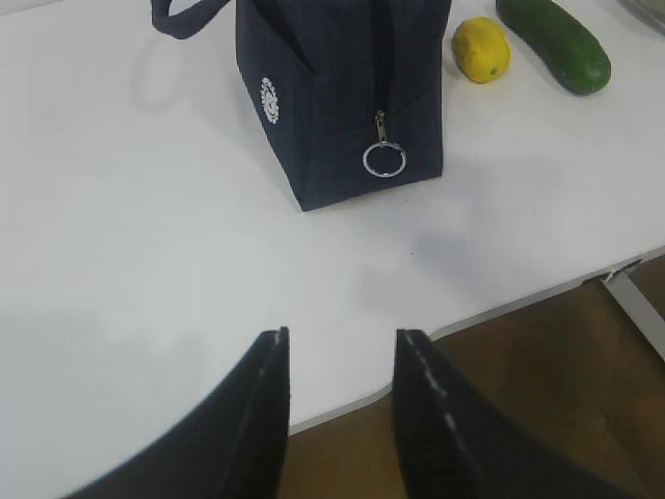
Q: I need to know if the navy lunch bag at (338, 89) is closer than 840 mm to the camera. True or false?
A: true
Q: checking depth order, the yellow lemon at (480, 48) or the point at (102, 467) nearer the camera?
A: point at (102, 467)
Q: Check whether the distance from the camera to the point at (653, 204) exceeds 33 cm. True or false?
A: true
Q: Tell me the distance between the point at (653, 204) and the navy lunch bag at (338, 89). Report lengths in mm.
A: 290
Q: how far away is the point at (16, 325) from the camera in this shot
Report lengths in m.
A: 0.417
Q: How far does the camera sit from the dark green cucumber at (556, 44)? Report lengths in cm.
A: 53.4
